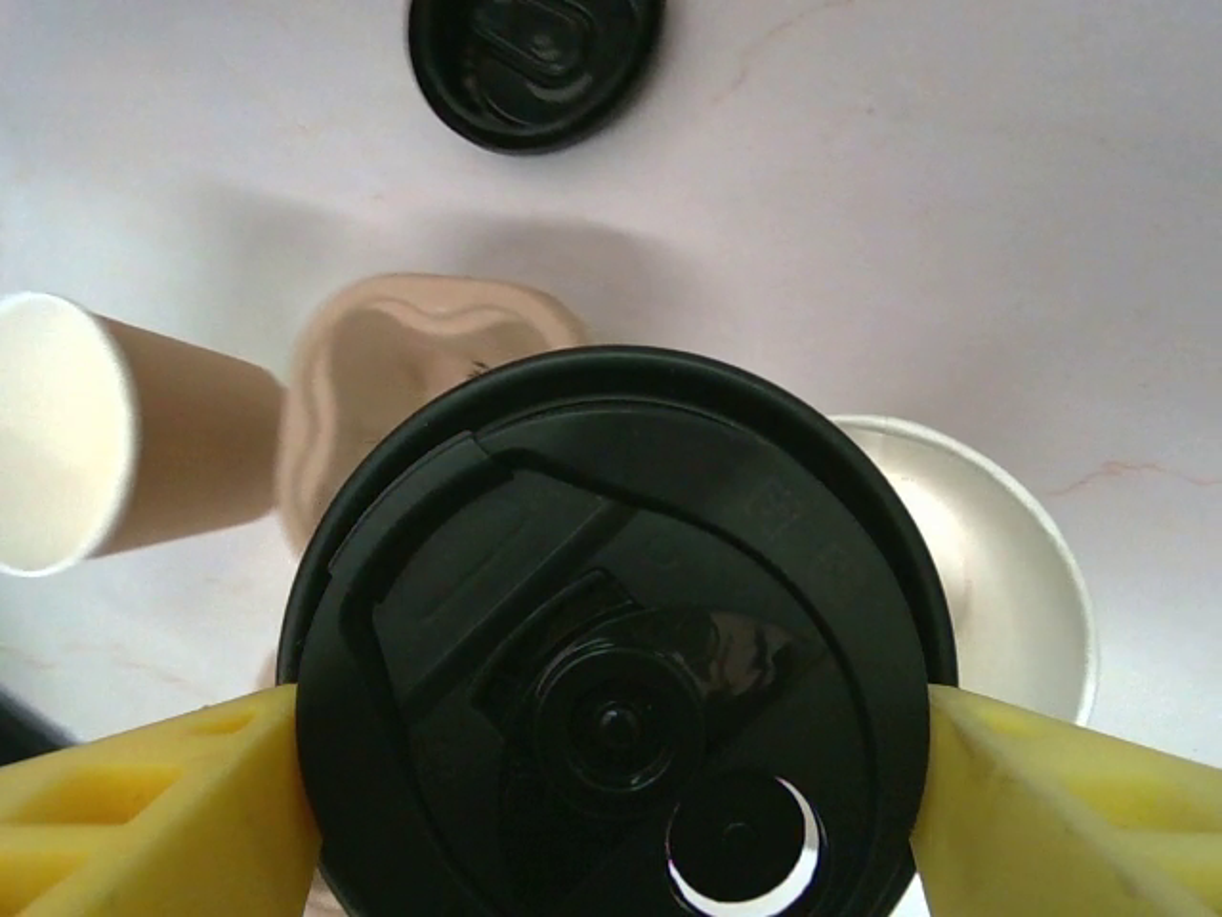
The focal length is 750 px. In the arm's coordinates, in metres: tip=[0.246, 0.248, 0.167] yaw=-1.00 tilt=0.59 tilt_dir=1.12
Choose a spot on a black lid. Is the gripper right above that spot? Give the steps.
Black lid: pixel (524, 75)
Spot straight below the gripper: (618, 726)
Gap right in the image ≈ -0.085 m
Gap up in the image ≈ 0.173 m
Image right, in the arm's axes = (cos(yaw), sin(yaw)) = (cos(-1.00), sin(-1.00)) = (0.540, -0.841)
Image up, in the arm's axes = (-sin(yaw), cos(yaw)) = (0.841, 0.540)
Move = gap right · image right + gap up · image up = -0.085 · (0.540, -0.841) + 0.173 · (0.841, 0.540) = (0.100, 0.165) m
New position = tip + move = (0.246, 0.248) + (0.100, 0.165) = (0.346, 0.413) m
Distance to move = √(0.100² + 0.165²) = 0.193 m
Lined up (within 0.02 m)? 0.193 ≥ 0.02, so no
